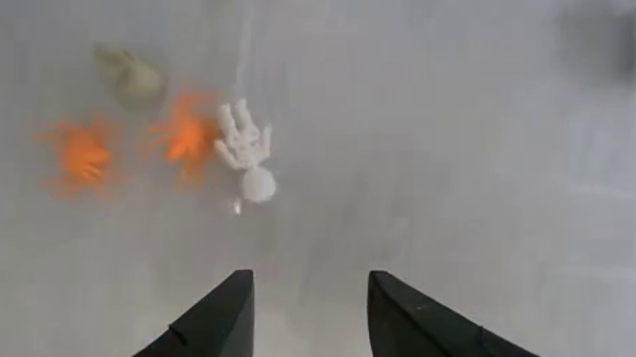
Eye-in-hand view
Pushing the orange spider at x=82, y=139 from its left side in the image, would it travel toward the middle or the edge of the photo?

the middle

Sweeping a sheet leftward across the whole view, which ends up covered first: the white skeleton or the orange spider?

the white skeleton

